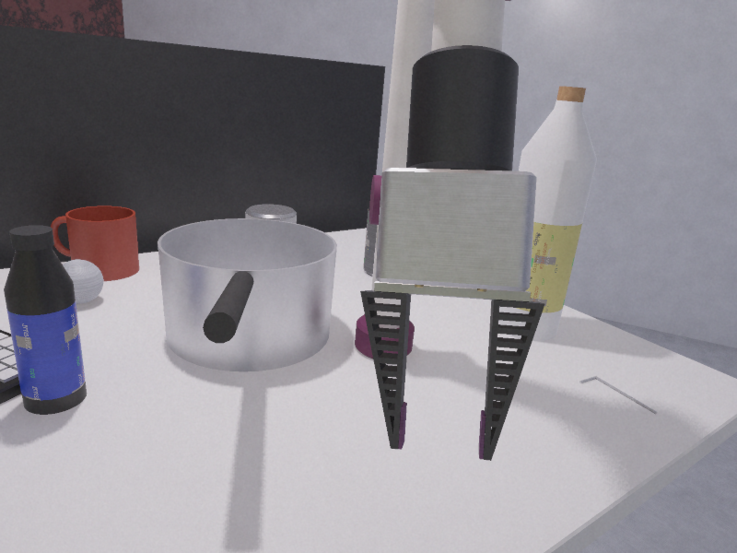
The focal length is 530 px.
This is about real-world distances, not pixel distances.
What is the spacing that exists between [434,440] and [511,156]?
284 mm

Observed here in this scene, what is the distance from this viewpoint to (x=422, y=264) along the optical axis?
0.283 meters

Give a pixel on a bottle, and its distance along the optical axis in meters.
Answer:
(43, 323), 0.438 meters

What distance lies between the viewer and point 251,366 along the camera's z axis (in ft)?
1.829

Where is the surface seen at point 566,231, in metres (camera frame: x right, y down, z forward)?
(0.239, -0.054, 0.636)

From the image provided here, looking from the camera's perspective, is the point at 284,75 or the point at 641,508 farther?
the point at 641,508

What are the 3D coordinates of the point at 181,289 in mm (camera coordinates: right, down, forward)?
(-191, 14, 538)

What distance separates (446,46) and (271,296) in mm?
317

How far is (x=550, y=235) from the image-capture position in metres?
0.636

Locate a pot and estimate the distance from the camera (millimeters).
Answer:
(274,300), 537 millimeters

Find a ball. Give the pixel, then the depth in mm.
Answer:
(85, 279), 653 mm

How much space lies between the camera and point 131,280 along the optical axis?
2.505ft

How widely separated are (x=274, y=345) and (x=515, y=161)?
2.328 m

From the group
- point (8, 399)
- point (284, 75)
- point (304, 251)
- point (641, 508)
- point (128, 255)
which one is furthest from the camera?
point (641, 508)

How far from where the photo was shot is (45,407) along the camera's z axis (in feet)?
1.520

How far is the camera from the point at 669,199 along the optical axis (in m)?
2.413

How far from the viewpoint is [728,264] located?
7.859ft

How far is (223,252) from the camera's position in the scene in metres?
0.696

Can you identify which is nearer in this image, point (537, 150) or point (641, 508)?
point (537, 150)

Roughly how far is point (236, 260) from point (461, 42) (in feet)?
1.610
